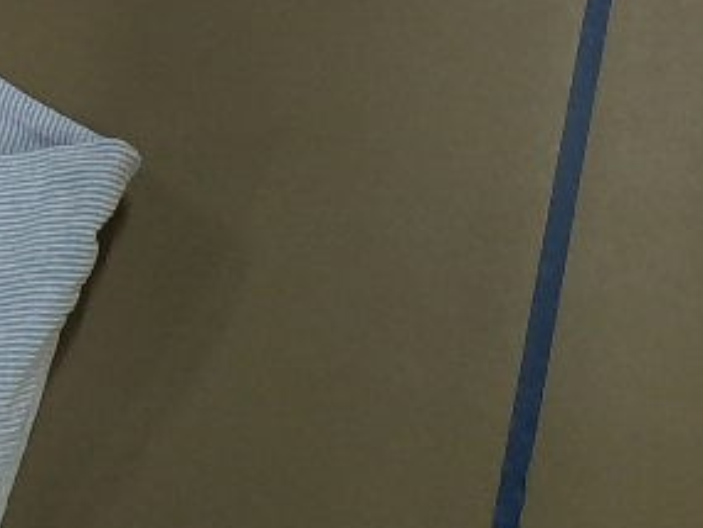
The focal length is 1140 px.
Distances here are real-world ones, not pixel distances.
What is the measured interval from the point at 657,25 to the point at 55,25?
243 mm

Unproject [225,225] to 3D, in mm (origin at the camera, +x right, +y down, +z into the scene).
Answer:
(-48, -14, 440)

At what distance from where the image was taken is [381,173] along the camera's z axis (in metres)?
0.446

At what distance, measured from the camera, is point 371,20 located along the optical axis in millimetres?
468

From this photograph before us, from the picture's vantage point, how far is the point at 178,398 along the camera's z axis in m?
0.418

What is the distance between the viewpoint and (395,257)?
43.5cm

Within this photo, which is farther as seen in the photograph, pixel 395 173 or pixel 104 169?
pixel 395 173

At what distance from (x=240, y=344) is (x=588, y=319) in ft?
0.429

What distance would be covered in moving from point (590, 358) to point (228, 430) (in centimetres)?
13.6

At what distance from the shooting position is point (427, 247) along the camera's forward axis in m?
0.436

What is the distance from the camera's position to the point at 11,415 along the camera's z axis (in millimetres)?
404

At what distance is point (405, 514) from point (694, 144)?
185mm

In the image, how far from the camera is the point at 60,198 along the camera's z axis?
410 mm

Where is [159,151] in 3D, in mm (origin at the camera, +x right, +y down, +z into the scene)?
(-74, -43, 450)

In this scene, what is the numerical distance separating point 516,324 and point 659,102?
0.110 meters

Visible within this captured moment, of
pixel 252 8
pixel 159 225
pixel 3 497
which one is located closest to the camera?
pixel 3 497

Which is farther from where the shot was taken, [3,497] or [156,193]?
[156,193]

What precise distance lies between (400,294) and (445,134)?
0.225ft

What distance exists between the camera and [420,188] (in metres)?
0.444

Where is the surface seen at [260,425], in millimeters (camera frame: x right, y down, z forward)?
(-33, 59, 415)

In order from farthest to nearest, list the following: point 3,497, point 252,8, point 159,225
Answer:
1. point 252,8
2. point 159,225
3. point 3,497

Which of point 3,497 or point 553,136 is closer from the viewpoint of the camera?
point 3,497

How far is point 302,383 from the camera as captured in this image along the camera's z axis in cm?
41.9
